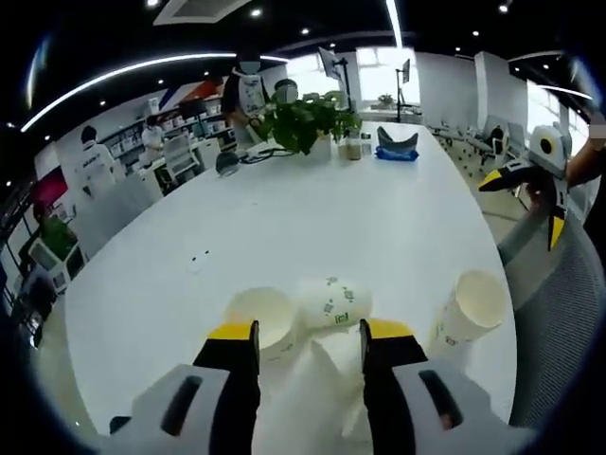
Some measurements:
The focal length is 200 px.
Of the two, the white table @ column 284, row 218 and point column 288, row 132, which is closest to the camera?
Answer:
white table @ column 284, row 218
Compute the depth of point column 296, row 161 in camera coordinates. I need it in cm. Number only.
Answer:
81.1
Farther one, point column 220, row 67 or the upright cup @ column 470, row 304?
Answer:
point column 220, row 67
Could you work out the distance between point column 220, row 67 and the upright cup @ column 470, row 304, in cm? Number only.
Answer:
666.4
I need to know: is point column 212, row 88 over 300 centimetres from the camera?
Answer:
Yes
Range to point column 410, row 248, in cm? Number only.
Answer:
32.7
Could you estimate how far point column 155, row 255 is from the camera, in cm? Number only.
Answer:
41.4
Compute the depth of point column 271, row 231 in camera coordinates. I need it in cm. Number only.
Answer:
42.8
